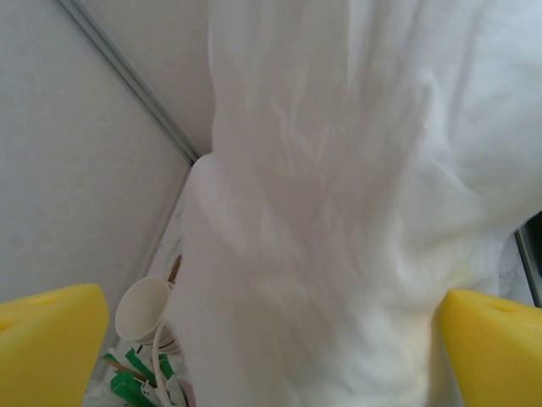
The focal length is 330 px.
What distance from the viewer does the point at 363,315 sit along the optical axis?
0.294ft

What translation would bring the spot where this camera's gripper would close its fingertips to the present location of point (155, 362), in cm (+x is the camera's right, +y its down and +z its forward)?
(-12.4, 14.1, 25.7)

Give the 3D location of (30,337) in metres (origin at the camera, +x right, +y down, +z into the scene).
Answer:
(-0.049, 0.028, 0.067)

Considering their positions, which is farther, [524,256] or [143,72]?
[143,72]

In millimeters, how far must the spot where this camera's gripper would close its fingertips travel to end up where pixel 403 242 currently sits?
40

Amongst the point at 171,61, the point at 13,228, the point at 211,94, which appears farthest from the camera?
the point at 211,94

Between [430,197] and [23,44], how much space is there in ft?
2.450

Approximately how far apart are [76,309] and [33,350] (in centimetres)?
1.4

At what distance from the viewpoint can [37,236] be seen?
0.570 m

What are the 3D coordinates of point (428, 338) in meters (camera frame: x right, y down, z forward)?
(0.045, 0.038, 0.092)

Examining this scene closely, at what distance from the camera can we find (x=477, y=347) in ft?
0.257

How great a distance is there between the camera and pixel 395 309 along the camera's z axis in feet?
0.294

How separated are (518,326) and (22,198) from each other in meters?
0.677

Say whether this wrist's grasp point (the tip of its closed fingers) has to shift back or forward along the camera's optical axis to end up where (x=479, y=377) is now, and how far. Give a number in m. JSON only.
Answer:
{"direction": "back", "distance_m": 0.018}

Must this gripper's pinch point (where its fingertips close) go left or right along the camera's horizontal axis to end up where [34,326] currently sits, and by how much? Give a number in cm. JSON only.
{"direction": "left", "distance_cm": 5.1}

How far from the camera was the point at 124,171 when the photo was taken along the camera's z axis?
0.761 meters

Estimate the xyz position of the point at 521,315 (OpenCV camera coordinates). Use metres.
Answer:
(0.058, 0.026, 0.075)

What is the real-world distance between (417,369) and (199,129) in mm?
882

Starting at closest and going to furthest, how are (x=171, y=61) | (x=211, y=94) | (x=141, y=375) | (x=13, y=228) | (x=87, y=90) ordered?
(x=141, y=375) → (x=13, y=228) → (x=87, y=90) → (x=171, y=61) → (x=211, y=94)

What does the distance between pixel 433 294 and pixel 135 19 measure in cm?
77.8

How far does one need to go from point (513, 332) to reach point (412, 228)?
0.102 ft

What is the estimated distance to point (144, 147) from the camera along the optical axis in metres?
0.824

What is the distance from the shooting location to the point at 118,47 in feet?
2.412

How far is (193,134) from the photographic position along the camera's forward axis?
92.4cm

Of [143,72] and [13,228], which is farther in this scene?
[143,72]

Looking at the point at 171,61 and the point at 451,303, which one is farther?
the point at 171,61

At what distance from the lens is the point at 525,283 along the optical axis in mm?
440
